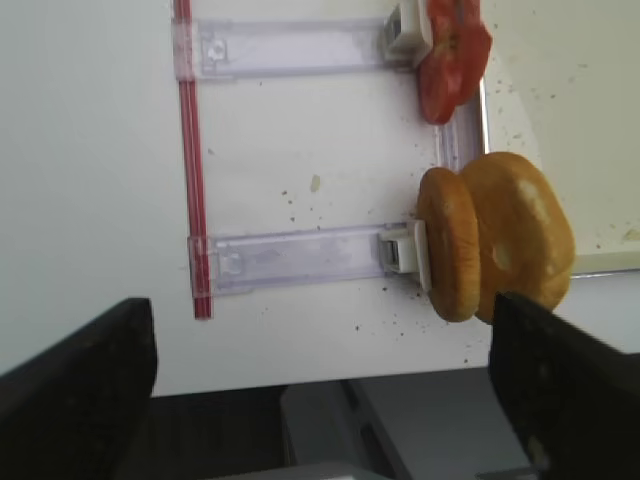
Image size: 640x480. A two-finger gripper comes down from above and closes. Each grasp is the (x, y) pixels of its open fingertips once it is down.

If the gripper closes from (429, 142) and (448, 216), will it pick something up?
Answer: No

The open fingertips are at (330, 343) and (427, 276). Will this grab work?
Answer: No

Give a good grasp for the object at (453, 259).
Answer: [[403, 307], [494, 235]]

